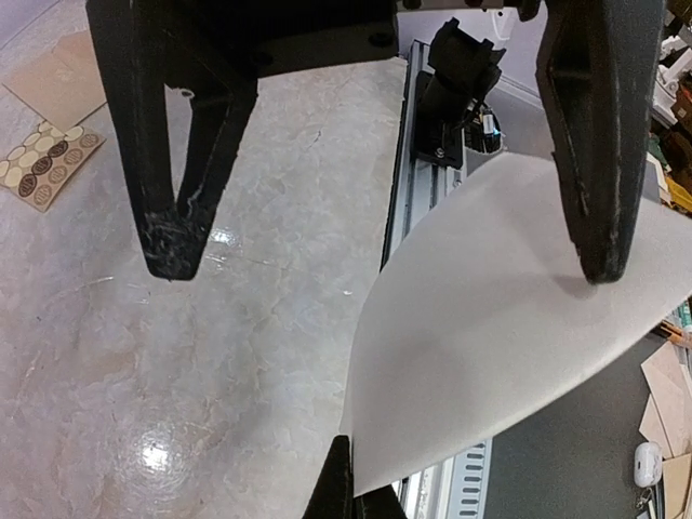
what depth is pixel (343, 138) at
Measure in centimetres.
44.5 cm
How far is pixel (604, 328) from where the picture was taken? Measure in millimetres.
62 mm
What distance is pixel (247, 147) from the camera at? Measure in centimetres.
40.3 cm
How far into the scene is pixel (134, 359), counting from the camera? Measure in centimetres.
27.6 cm
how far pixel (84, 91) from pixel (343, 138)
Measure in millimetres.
355 mm
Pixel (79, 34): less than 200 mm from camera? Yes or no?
No
